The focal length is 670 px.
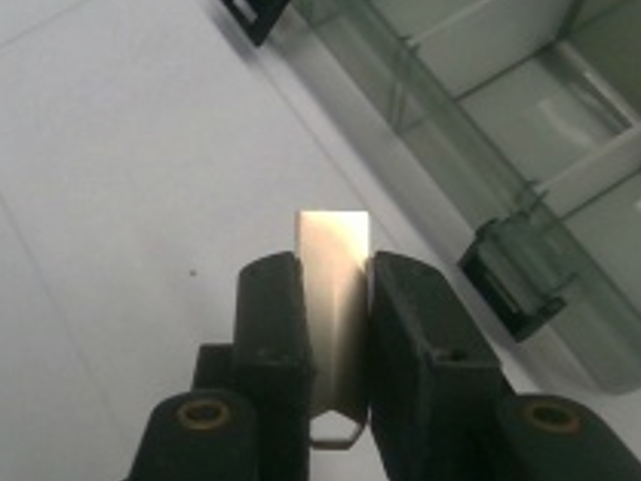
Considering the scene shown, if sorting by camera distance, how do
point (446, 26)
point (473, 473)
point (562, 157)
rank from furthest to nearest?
1. point (562, 157)
2. point (446, 26)
3. point (473, 473)

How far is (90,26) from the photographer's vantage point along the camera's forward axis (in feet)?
0.74

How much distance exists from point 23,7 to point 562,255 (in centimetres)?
19.5

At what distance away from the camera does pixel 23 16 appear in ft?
0.75

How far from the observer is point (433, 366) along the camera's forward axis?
0.239 ft

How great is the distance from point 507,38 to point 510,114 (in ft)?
0.08

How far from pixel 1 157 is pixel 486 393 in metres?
0.18

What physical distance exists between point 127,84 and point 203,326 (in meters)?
0.09

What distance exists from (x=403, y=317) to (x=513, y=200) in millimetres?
84

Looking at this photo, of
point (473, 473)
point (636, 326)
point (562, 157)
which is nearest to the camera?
point (473, 473)

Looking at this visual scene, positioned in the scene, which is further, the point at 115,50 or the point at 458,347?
the point at 115,50

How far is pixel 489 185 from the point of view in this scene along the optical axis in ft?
0.54

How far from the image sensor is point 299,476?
7.4 cm

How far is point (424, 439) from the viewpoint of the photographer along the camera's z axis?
0.242 ft

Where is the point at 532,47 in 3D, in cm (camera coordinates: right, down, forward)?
(6.4, -5.8, 21.0)

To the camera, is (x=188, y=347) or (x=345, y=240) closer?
(x=345, y=240)

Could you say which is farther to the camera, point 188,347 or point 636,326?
point 188,347

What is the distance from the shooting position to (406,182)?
0.20m

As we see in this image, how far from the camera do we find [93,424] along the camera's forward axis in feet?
0.57

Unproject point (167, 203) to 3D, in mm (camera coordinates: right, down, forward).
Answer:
(-46, -11, 199)

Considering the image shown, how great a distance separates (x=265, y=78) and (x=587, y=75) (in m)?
0.10

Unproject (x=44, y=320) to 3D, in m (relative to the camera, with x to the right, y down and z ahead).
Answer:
(-0.079, 0.023, 0.185)

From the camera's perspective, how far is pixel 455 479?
75 mm
